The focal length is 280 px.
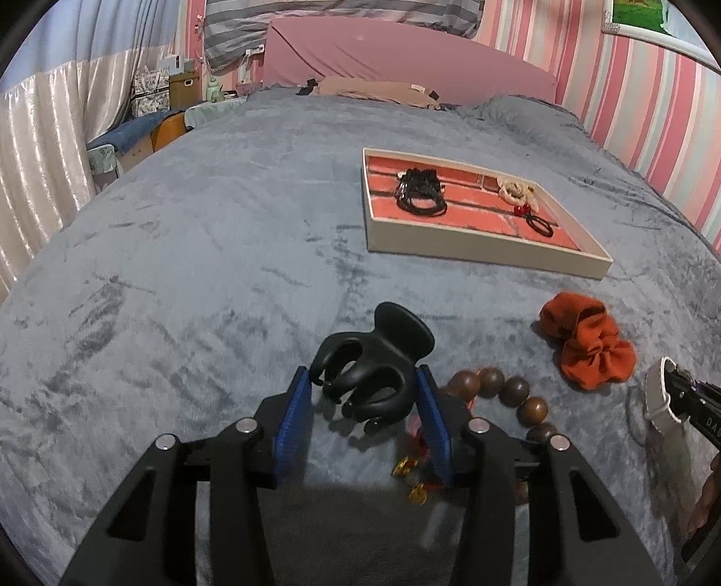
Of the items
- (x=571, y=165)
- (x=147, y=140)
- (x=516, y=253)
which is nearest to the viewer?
(x=516, y=253)

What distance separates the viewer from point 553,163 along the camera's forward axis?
775mm

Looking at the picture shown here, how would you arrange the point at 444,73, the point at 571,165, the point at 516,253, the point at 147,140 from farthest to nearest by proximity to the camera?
the point at 444,73, the point at 147,140, the point at 571,165, the point at 516,253

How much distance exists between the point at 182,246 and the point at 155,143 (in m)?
1.696

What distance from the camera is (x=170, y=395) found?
13.6cm

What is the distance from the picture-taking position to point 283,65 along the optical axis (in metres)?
1.284

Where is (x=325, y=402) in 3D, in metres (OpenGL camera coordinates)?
(-0.020, -0.063, -0.153)

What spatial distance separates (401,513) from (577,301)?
0.182m

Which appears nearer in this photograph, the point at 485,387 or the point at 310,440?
the point at 310,440

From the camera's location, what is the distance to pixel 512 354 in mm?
190

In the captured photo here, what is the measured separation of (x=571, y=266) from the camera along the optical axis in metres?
0.269

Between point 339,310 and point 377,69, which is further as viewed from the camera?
point 377,69

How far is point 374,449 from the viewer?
136mm

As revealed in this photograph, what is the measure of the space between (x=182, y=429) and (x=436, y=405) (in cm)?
13.8

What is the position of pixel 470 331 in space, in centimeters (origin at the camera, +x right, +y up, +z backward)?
(8.3, -2.9, -20.2)

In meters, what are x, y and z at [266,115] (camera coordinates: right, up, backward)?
(-0.277, 0.526, -0.691)

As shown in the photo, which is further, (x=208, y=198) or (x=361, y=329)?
(x=208, y=198)

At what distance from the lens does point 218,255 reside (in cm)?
23.1

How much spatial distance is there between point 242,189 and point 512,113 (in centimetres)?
152.8

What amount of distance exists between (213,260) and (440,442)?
22.9 centimetres

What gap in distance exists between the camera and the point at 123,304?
6.87 inches

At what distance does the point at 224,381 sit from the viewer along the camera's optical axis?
151mm

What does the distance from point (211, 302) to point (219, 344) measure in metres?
0.040
